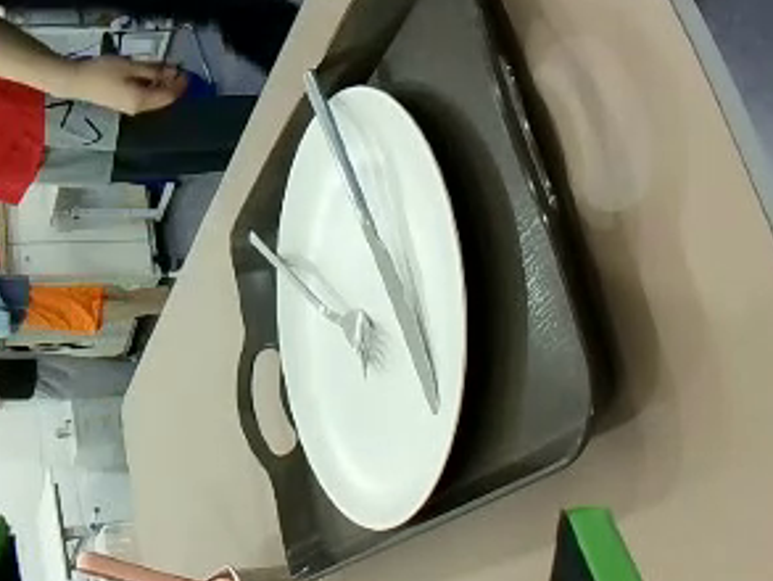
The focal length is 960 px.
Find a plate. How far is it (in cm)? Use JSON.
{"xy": [375, 444], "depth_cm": 56.1}
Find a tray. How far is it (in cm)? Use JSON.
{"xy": [418, 35], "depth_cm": 50.8}
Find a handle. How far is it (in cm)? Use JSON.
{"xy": [106, 569], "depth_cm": 75.2}
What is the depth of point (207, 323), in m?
0.952
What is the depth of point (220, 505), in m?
0.937
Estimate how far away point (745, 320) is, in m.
0.312
